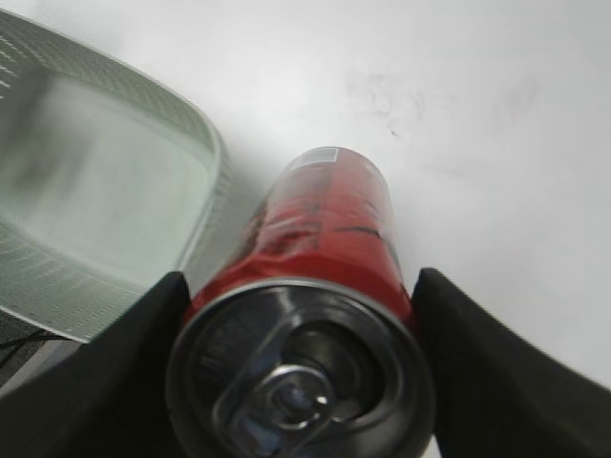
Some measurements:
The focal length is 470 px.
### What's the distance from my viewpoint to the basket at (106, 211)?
36.6 centimeters

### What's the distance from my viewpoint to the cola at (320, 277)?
8.6 centimeters

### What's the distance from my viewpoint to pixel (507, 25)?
35.8 centimeters

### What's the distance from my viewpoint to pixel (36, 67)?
34.5 centimeters

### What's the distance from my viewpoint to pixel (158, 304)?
9.8 centimeters

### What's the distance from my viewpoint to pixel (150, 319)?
9.2 centimeters

